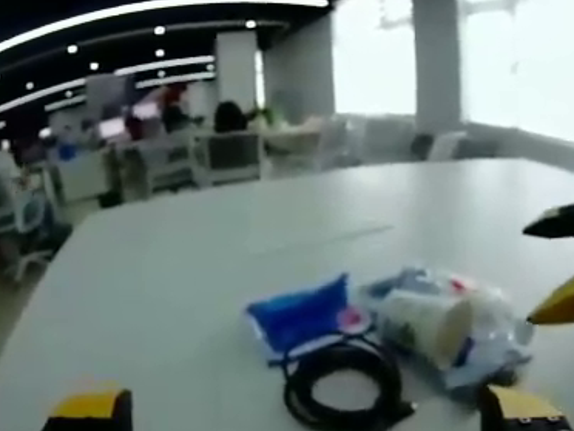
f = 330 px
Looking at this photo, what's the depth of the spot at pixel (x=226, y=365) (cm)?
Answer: 31.2 centimeters.
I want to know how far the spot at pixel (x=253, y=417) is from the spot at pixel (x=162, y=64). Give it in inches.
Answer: 258.6 inches.
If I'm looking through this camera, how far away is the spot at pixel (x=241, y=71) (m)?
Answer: 5.385 meters.
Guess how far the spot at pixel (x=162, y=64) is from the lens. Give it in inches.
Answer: 217.4 inches.
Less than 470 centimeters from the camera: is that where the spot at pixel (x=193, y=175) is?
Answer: Yes.
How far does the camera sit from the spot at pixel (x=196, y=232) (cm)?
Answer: 70.5 centimeters.
